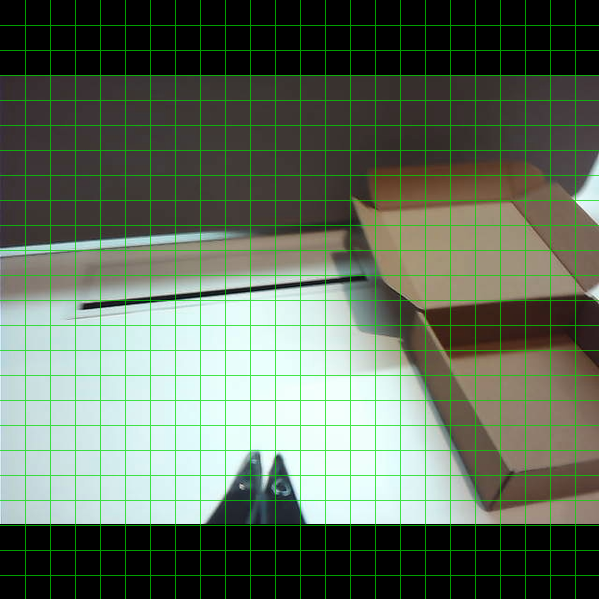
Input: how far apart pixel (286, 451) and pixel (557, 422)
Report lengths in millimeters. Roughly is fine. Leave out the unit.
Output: 264
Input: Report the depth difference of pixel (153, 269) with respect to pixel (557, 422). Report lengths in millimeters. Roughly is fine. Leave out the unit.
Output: 189
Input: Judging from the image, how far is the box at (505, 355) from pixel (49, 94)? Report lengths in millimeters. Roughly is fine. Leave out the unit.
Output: 599
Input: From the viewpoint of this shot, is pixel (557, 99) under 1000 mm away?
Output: yes
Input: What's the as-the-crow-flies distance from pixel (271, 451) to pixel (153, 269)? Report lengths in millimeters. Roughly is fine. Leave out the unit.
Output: 339
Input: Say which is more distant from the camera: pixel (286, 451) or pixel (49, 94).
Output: pixel (49, 94)
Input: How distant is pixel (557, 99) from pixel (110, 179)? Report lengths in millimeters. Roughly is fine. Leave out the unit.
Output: 624
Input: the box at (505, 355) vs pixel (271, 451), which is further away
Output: box at (505, 355)
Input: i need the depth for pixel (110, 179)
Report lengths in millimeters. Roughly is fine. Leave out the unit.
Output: 570
